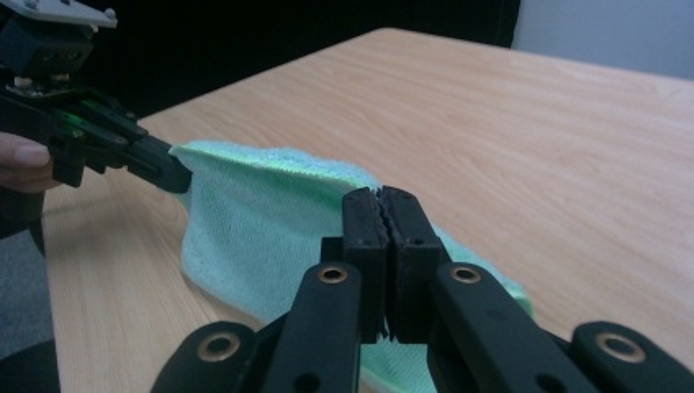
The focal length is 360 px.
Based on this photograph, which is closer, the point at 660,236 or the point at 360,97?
the point at 660,236

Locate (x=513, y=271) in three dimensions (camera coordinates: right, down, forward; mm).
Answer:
(106, 48, 225)

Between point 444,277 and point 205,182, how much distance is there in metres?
0.182

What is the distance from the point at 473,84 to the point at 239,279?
0.367 metres

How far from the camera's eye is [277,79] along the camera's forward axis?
1.788 ft

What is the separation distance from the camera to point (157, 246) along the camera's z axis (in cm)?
28.7

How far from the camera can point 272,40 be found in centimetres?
110.4

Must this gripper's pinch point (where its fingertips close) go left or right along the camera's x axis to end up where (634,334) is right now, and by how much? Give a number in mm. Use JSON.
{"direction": "right", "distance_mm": 37}

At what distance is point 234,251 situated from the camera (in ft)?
0.717

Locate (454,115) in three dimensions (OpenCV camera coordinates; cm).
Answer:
(11.7, -8.8, 38.7)

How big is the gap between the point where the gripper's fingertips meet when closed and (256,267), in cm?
12.3

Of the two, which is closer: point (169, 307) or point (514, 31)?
point (169, 307)

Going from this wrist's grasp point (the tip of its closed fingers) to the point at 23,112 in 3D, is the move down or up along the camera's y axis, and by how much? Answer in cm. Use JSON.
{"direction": "up", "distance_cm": 5.6}

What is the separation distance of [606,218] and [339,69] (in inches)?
16.13

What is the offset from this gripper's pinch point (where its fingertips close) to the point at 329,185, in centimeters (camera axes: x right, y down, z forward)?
(-1.5, -1.1, 2.7)

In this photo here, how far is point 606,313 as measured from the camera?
0.641 feet

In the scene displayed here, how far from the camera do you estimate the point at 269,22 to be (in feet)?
3.514

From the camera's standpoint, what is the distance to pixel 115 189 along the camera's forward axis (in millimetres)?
362

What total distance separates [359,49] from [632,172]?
448mm

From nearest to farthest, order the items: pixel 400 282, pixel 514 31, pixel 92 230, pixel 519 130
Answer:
pixel 400 282, pixel 92 230, pixel 519 130, pixel 514 31

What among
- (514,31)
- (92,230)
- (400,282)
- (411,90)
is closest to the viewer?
(400,282)

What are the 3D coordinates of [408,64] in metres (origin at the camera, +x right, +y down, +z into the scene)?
(0.091, -0.193, 0.522)

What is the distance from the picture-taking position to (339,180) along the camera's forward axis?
0.133 meters

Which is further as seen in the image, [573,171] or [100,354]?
[573,171]

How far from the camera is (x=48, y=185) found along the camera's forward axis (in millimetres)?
251

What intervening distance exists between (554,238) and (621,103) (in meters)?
0.223

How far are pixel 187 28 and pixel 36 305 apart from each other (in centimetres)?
92.8
